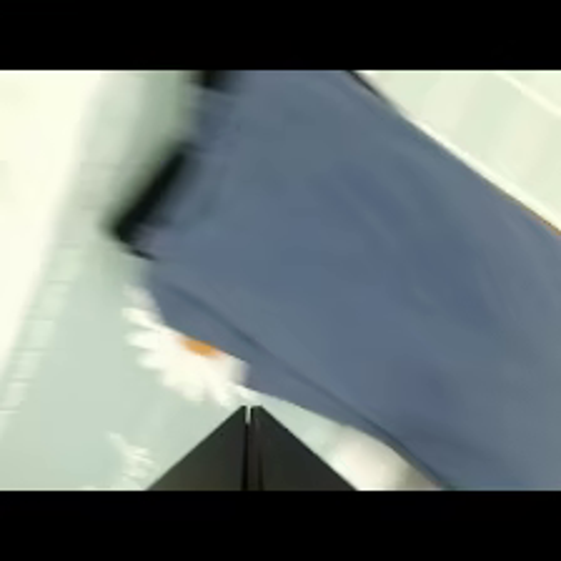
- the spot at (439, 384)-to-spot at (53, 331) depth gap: 89 mm.
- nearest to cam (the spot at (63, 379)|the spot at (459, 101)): The spot at (459, 101).
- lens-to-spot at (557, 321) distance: 396 mm.
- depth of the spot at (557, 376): 403 mm.
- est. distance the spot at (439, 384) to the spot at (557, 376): 79 mm.
